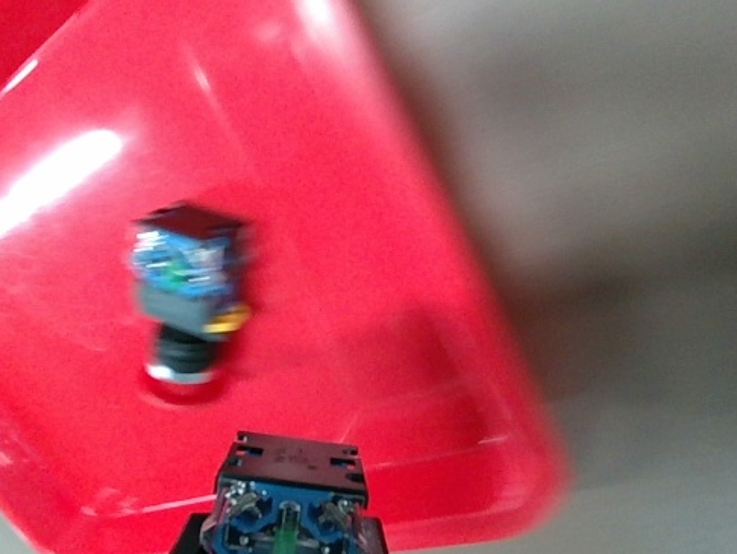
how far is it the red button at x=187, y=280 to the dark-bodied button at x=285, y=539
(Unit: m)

0.114 meters

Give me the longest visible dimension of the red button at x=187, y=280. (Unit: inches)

2.9 inches

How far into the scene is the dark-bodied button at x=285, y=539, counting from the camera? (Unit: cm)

12.5 centimeters

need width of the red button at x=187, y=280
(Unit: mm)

40 millimeters

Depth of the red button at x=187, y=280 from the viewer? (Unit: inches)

8.3 inches

